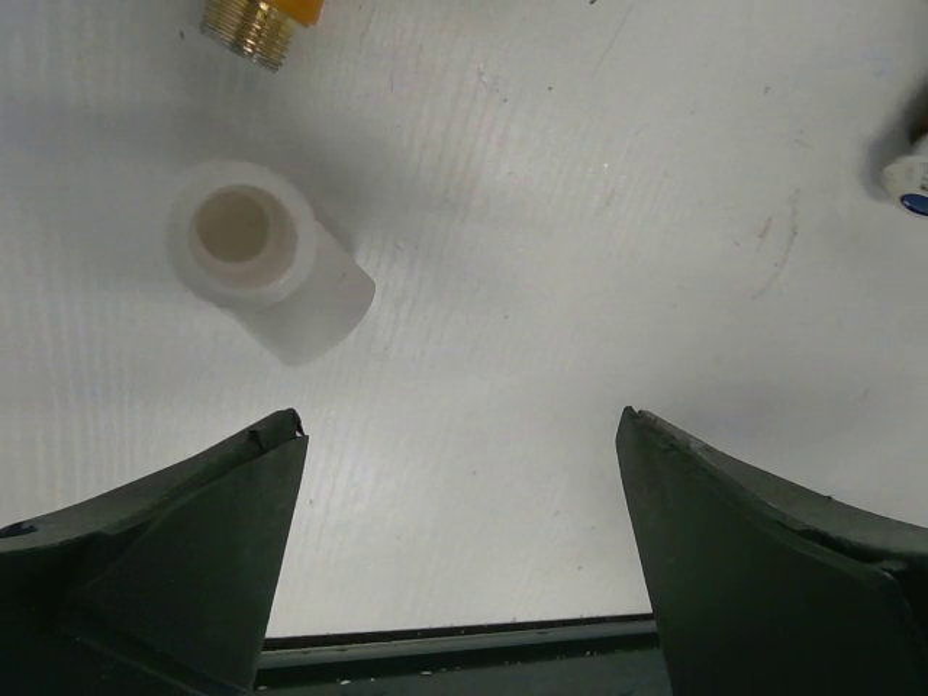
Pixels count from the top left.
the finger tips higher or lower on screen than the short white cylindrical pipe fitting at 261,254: Lower.
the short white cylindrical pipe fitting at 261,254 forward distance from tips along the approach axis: 2.2 in.
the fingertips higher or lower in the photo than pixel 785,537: Higher.
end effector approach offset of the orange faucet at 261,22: 2.5 in.
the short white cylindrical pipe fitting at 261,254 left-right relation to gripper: Left.
